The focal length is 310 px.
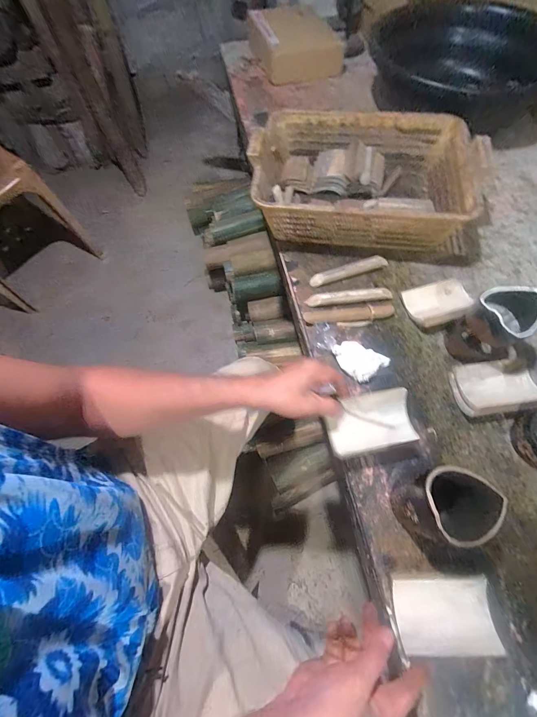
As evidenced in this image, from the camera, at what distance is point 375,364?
513 millimetres

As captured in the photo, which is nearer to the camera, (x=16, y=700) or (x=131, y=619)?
(x=16, y=700)

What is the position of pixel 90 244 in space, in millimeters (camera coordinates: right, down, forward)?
(-773, -496, 1340)

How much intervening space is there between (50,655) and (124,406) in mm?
223

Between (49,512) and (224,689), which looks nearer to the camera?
(49,512)

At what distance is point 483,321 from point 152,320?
1.147 meters

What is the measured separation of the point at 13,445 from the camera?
0.793ft

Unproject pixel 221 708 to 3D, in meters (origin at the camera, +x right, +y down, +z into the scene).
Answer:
(-0.056, 0.413, 0.365)

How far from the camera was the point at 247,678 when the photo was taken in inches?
15.60

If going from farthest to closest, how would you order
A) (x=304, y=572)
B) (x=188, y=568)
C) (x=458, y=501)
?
(x=304, y=572) → (x=188, y=568) → (x=458, y=501)

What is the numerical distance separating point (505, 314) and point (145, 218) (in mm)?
1321

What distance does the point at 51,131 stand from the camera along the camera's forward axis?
1.297 metres

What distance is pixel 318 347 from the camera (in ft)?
1.666

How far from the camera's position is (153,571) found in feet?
1.348

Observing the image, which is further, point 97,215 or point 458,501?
point 97,215

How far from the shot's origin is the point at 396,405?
0.434 metres

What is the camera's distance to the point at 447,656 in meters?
0.345

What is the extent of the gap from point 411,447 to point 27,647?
1.502 feet

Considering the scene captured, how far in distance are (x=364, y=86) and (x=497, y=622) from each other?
1.447 m

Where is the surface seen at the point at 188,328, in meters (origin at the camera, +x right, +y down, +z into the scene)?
(-0.330, -0.125, 1.273)

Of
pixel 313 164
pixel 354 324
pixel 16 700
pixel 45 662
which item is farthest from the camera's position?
pixel 313 164

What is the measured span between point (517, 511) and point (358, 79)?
50.89 inches

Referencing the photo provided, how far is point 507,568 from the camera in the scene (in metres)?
0.397
